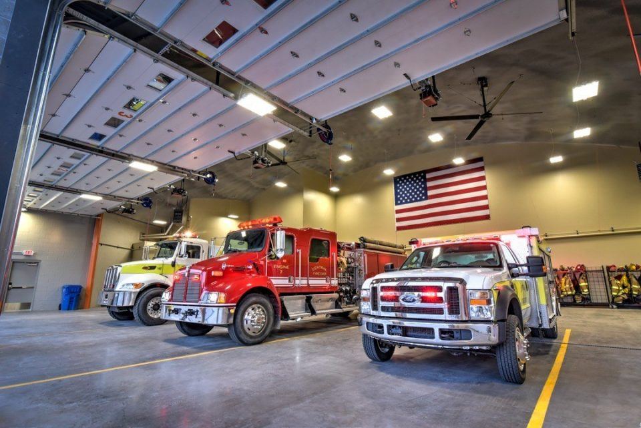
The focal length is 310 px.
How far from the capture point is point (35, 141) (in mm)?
2836

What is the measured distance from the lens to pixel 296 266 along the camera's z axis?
752 cm

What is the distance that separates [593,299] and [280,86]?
15553 mm

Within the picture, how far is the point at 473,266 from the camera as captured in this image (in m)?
4.48

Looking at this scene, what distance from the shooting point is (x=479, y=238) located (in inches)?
225

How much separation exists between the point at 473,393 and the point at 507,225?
13674 mm

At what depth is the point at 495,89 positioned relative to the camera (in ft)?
33.1

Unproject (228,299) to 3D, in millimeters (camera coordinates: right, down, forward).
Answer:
(-1706, 1577, 5750)

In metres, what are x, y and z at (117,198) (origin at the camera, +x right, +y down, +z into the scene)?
(-9.62, -0.73, 14.74)

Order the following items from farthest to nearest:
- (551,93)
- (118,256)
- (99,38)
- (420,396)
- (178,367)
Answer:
(118,256) > (551,93) > (99,38) > (178,367) > (420,396)

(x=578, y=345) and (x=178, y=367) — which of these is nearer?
(x=178, y=367)

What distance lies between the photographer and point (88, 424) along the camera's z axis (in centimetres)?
268

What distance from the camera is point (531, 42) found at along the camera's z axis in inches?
313

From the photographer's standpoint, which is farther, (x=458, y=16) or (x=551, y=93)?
(x=551, y=93)

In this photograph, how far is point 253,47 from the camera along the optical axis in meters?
5.59

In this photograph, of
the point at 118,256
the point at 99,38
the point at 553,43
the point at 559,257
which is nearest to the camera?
the point at 99,38

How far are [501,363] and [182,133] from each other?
8804 millimetres

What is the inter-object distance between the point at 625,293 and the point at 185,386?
1633 cm

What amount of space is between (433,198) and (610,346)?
453 inches

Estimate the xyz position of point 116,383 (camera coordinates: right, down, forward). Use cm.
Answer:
(-249, 207, 380)

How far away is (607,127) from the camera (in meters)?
11.7

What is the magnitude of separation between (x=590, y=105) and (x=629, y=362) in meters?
9.32

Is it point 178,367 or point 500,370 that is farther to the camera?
point 178,367
